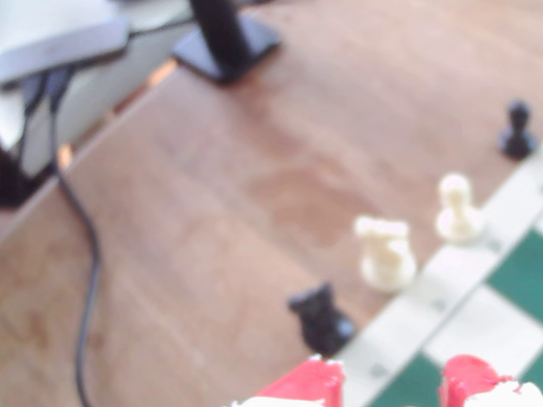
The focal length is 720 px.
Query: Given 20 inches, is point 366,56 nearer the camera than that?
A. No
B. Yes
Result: B
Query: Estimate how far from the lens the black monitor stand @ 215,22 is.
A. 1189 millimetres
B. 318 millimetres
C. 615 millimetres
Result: B
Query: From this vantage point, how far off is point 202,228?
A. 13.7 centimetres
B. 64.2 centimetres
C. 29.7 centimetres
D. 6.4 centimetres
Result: C
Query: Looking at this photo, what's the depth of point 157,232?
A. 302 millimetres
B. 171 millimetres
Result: A
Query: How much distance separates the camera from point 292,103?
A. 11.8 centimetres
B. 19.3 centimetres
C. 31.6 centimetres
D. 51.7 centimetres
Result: C
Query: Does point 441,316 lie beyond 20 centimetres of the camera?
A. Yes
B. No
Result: A
